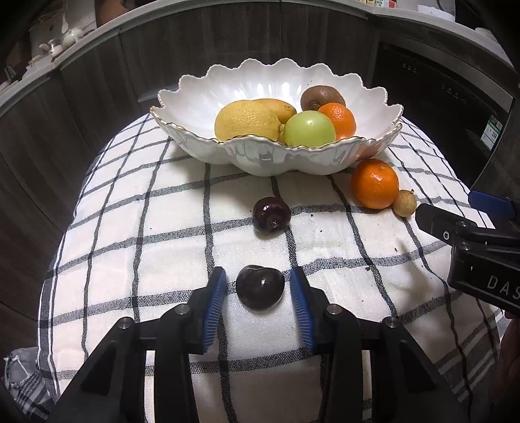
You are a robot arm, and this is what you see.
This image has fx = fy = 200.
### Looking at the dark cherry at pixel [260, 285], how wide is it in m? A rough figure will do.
The dark cherry at pixel [260, 285] has a width of 0.03 metres.

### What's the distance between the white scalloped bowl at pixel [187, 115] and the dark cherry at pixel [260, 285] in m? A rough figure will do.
The white scalloped bowl at pixel [187, 115] and the dark cherry at pixel [260, 285] sit about 0.22 metres from each other.

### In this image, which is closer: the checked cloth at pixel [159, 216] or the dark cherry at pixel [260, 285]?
Measured from the camera, the closer of the checked cloth at pixel [159, 216] and the dark cherry at pixel [260, 285] is the dark cherry.

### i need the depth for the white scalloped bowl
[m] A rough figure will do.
The depth at the white scalloped bowl is 0.21 metres.

